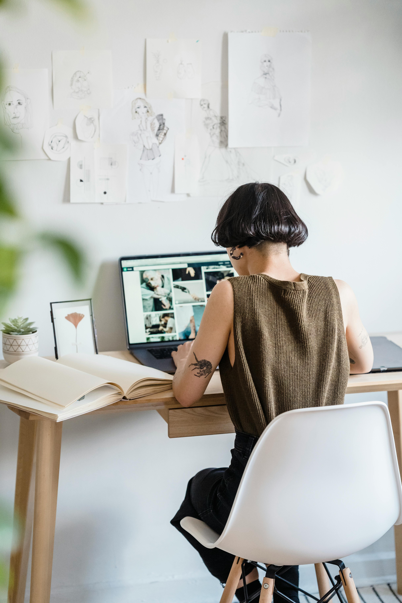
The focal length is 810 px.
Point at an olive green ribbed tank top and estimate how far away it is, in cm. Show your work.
Pixel: (283, 349)
Endpoints: (258, 435), (306, 275)
Size in pixels = √((306 - 258)² + (435 - 275)²) = 167 px
Real size ≈ 35.3 cm
Distance from the camera = focal length · real size / size in pixels = 810 · 35.3 / 167 = 171.2 cm
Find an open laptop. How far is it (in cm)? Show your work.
Pixel: (167, 301)
Endpoints: (133, 355), (198, 252)
Size in pixels = √((198 - 133)² + (355 - 252)²) = 122 px
Real size ≈ 33.6 cm
Distance from the camera = focal length · real size / size in pixels = 810 · 33.6 / 122 = 223.1 cm
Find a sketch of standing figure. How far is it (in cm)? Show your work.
Pixel: (149, 142)
Endpoints: (144, 99), (154, 198)
Size in pixels = √((154 - 144)² + (198 - 99)²) = 100 px
Real size ≈ 27.5 cm
Distance from the camera = focal length · real size / size in pixels = 810 · 27.5 / 100 = 222.8 cm
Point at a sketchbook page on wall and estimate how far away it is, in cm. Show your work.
Pixel: (216, 149)
Endpoints: (203, 85), (231, 191)
Size in pixels = √((231 - 203)² + (191 - 85)²) = 110 px
Real size ≈ 31.0 cm
Distance from the camera = focal length · real size / size in pixels = 810 · 31.0 / 110 = 228.3 cm
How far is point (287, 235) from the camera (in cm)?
184.2
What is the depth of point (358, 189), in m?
2.380
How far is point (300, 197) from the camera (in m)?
2.356
